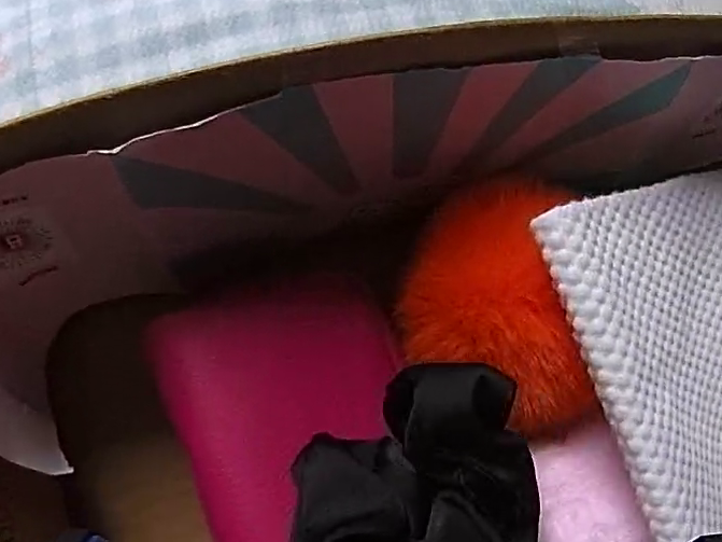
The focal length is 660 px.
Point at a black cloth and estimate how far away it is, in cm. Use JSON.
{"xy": [412, 527], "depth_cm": 13.3}
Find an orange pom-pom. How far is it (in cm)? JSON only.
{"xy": [479, 299], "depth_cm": 16.3}
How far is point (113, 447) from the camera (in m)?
0.195
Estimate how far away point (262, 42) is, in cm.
23.7
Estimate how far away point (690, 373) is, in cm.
17.2
